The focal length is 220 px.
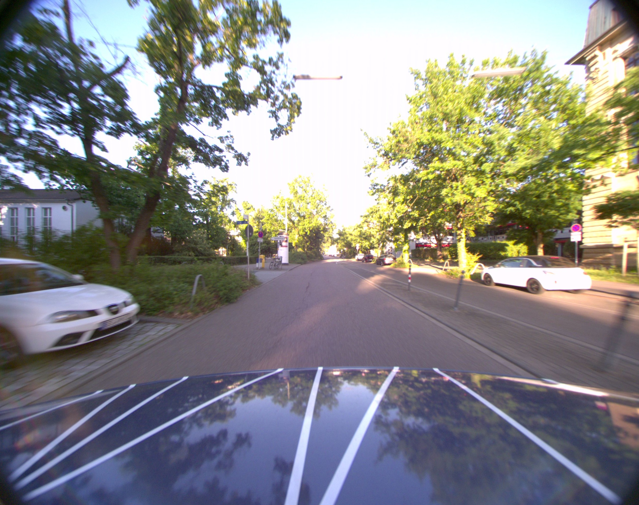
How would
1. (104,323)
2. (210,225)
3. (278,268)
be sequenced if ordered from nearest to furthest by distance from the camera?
(104,323), (278,268), (210,225)

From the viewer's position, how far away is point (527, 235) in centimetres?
1612

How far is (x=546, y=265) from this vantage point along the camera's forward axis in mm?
8428

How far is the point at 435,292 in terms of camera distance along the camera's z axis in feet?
31.2

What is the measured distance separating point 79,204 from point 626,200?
42.3 meters

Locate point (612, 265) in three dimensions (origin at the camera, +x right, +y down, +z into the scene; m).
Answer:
(19.92, 0.74, 15.30)

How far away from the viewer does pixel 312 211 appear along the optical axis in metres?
38.4

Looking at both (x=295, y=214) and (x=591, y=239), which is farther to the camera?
(x=295, y=214)

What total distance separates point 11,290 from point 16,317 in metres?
2.13

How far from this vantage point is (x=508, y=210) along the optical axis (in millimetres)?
15797

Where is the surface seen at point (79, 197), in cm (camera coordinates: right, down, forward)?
(-2108, -506, 1964)

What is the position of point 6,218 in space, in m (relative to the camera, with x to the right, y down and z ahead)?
(-32.50, -3.80, 23.17)

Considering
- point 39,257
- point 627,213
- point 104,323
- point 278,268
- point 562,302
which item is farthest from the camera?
point 278,268

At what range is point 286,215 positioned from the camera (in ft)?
121

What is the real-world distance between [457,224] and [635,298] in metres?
8.29

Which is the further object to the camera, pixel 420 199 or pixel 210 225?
pixel 210 225

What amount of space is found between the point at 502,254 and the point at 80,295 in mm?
32121

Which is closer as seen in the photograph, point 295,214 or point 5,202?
point 5,202

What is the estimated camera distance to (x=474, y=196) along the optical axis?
1015 cm

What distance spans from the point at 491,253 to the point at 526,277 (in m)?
20.1

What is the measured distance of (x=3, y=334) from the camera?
2872 millimetres

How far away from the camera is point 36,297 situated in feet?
11.8

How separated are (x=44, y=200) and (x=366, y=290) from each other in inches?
1314
